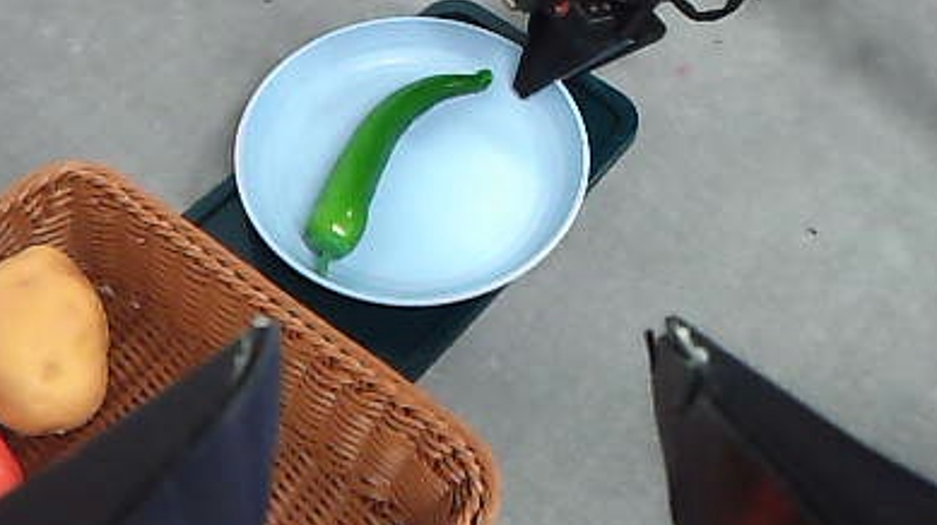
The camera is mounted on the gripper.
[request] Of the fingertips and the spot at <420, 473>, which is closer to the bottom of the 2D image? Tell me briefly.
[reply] The spot at <420, 473> is closer to the bottom edge than the fingertips.
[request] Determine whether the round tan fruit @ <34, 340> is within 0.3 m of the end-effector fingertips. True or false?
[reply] false
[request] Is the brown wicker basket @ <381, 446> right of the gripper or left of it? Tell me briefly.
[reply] Looks like left.
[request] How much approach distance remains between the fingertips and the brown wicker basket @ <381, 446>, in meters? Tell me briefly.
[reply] 0.310 m or so.
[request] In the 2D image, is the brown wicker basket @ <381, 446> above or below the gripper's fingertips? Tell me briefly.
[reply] In the 2D image, the brown wicker basket @ <381, 446> is below the gripper's fingertips.
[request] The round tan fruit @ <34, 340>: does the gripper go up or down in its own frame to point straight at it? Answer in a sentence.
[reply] Shift down.
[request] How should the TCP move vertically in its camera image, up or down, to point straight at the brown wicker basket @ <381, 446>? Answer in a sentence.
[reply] That's a move down.
